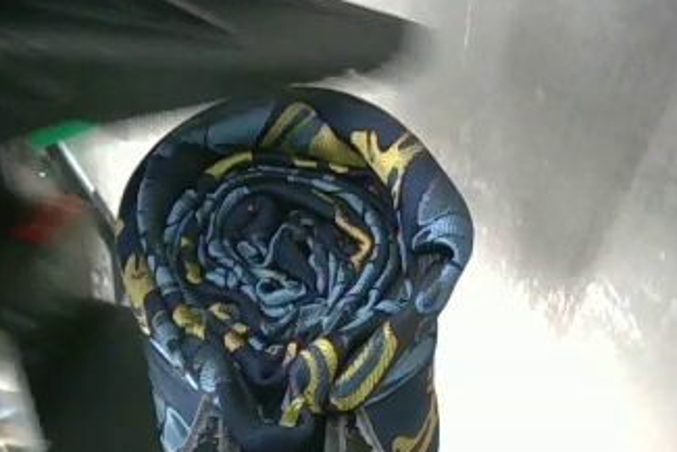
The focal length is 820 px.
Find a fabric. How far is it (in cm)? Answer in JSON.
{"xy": [294, 246], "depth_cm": 14.6}
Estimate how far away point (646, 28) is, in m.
0.153
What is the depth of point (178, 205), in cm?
15.3
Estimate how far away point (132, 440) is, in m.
0.199
